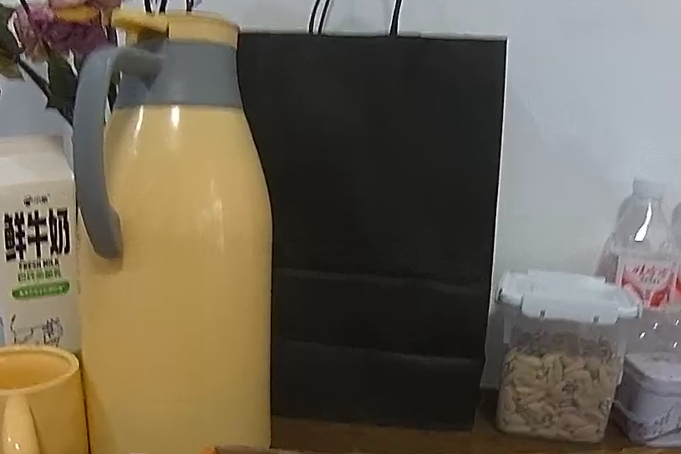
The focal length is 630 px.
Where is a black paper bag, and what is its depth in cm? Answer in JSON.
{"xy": [381, 224], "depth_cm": 50.6}
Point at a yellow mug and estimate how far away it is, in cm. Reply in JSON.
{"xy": [22, 425], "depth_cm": 33.1}
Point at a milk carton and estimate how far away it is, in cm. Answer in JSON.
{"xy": [33, 242], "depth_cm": 46.4}
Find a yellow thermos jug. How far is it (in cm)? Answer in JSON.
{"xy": [175, 257], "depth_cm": 37.8}
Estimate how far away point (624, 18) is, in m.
0.546
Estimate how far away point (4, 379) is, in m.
0.407
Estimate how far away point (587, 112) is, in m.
0.574
